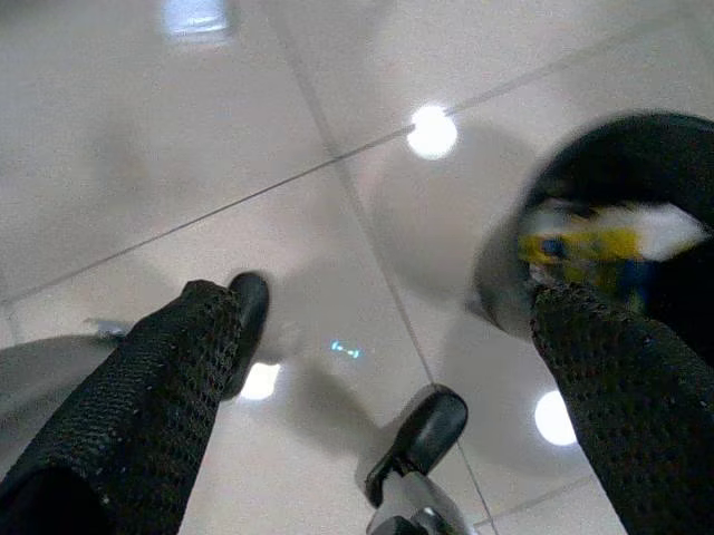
From where the picture was taken, the surface at (452,80) is about 26.0 inches away.
The surface at (459,264) appears at a camera distance of 25.0 inches.
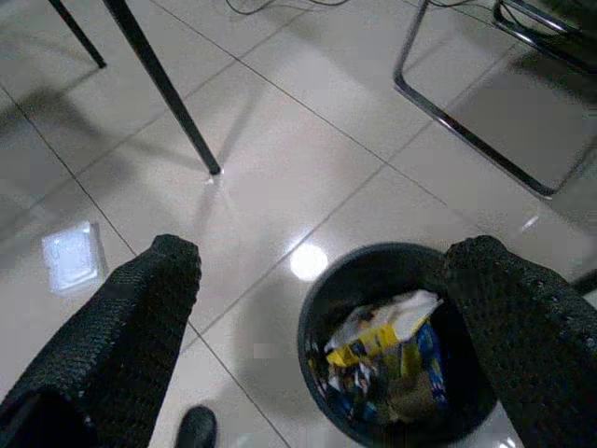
From where the picture was taken, the surface at (232,276) is about 30.6 inches away.
The surface at (361,99) appears at a camera distance of 37.4 inches.
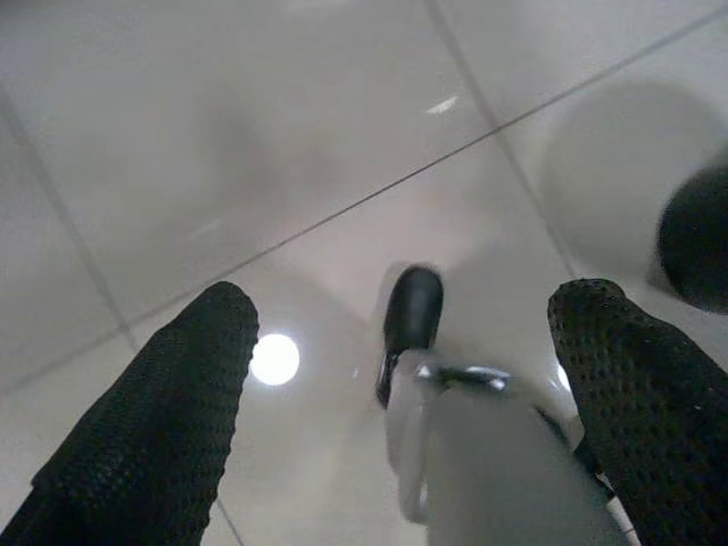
From where the picture was taken, the surface at (321,464) is about 23.6 inches away.
The surface at (212,110) appears at a camera distance of 23.0 inches.
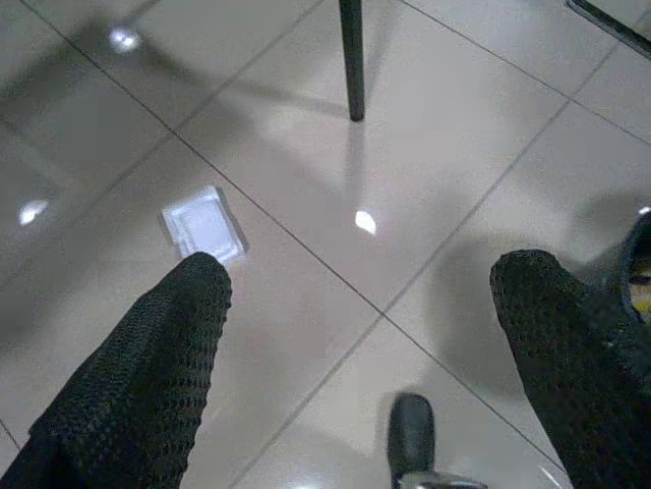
From where the picture was taken, the surface at (402,214) is about 28.7 inches away.
The surface at (493,184) appears at a camera distance of 29.1 inches.
